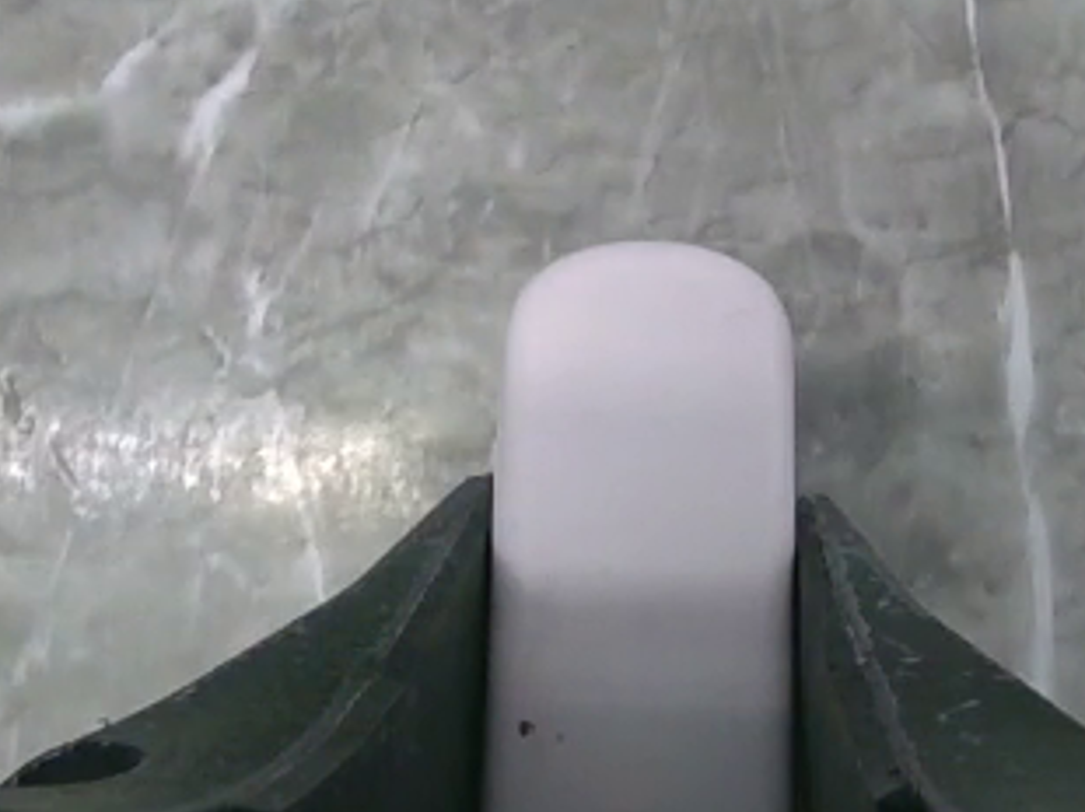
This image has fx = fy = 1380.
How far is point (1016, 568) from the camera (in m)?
0.240
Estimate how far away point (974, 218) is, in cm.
24.5
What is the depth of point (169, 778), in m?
0.073
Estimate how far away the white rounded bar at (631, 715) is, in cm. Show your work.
Physical size ≈ 2.6 cm
Opposite edges: (488, 715), (789, 715)
Size in pixels = 789 - 488 = 301 px
Distance from the camera = focal length · physical size / size in pixels = 1380 · 2.6 / 301 = 11.9 cm
